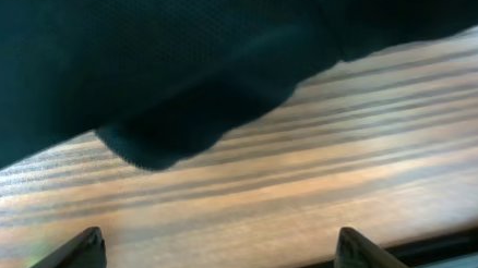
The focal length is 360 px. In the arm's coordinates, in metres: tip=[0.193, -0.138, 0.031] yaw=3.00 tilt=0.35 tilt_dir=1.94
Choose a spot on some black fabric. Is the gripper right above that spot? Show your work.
Black fabric: pixel (141, 31)
Spot straight below the gripper: (201, 139)
Gap right in the picture ≈ -0.015 m
Gap up in the picture ≈ 0.042 m
Picture right, in the arm's axes = (cos(yaw), sin(yaw)) = (cos(3.00), sin(3.00)) = (-0.990, 0.141)
Picture up, in the arm's axes = (-sin(yaw), cos(yaw)) = (-0.141, -0.990)
Move = gap right × picture right + gap up × picture up = -0.015 × (-0.990, 0.141) + 0.042 × (-0.141, -0.990) = (0.009, -0.044) m
New position = tip + move = (0.193, -0.138) + (0.009, -0.044) = (0.202, -0.182) m
Length of the move = √(0.009² + (-0.044)²) = 0.045 m
Lined up (within 0.02 m)? 0.045 ≥ 0.02, so no
